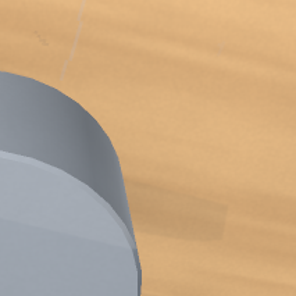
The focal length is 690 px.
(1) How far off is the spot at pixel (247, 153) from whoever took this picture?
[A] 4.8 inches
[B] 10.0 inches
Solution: A
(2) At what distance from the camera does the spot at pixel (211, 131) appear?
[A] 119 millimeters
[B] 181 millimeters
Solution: A
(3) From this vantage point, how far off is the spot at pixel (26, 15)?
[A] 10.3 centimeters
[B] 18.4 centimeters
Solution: A
